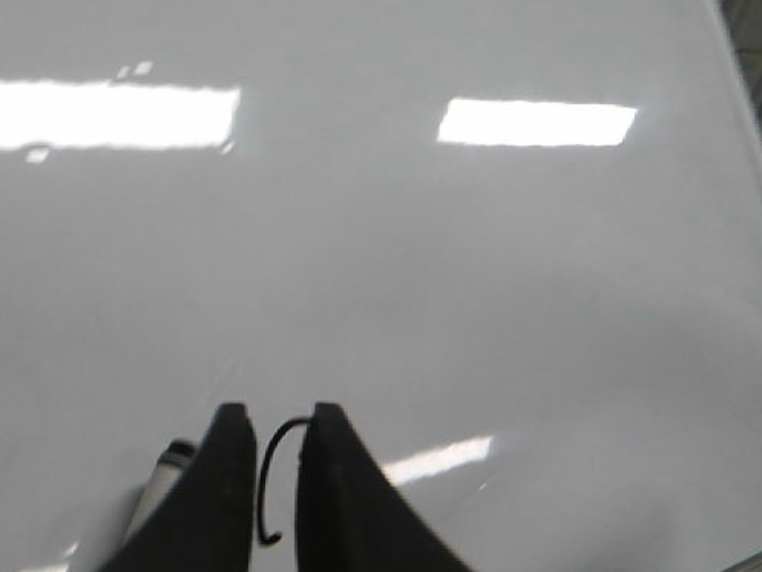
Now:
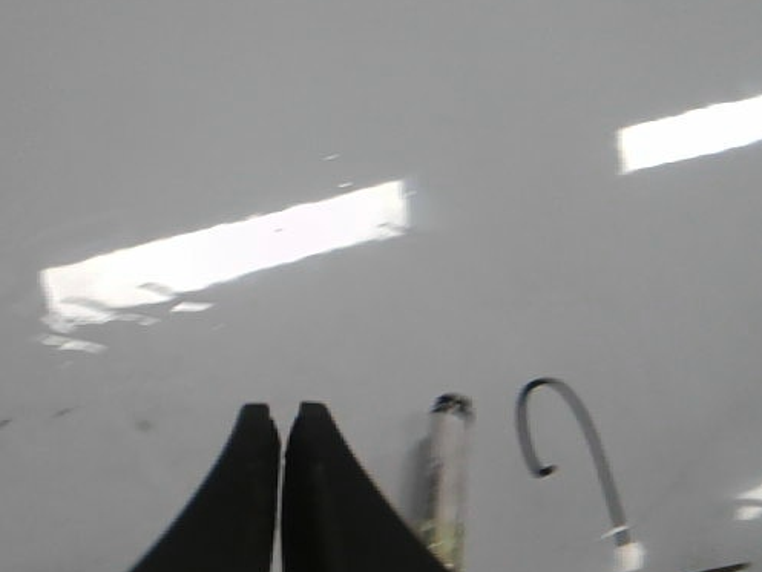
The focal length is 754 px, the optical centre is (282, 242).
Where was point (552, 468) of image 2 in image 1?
[278, 535]
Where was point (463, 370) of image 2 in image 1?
[212, 400]
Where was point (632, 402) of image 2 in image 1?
[387, 463]
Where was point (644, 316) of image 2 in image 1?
[424, 364]
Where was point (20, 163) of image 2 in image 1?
out of view
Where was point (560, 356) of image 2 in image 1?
[326, 398]
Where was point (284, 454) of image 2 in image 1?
on the gripper
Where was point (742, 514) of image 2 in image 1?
out of view
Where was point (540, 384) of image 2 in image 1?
[296, 429]
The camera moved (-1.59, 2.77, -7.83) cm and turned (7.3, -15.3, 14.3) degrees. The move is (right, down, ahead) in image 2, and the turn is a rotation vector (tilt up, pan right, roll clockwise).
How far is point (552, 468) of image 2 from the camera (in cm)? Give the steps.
In image 1: (278, 535)
Lens distortion: small
Without the rotation = (278, 535) rotated by (-7.3, 15.3, -14.3) degrees = (584, 634)
Disparity in y = 634 - 468 = 166 px
Pixels from centre = 634 - 242 = 392 px
Depth = (focal length * move down - pixels from centre * move ahead) / disparity = (754 * 2.77 - 392 * (-7.83)) / 166 = (2088.58 - (-3069.36)) / 166 = 5157.94 / 166 = 31.1 cm
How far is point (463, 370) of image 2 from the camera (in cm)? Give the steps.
In image 1: (212, 400)
Lens distortion: small
Without the rotation = (212, 400) rotated by (-7.3, 15.3, -14.3) degrees = (471, 494)
Disparity in y = 494 - 370 = 124 px
Pixels from centre = 494 - 242 = 252 px
Depth = (focal length * move down - pixels from centre * move ahead) / disparity = (754 * 2.77 - 252 * (-7.83)) / 124 = (2088.58 - (-1973.16)) / 124 = 4061.74 / 124 = 32.8 cm
